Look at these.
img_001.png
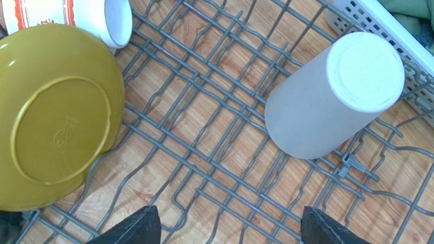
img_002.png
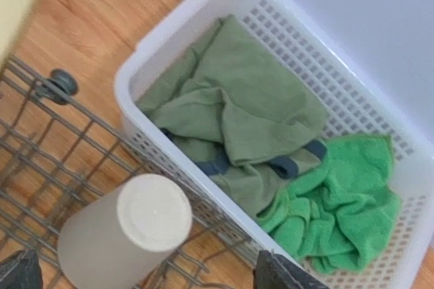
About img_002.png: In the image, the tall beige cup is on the left.
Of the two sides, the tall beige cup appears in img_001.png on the right.
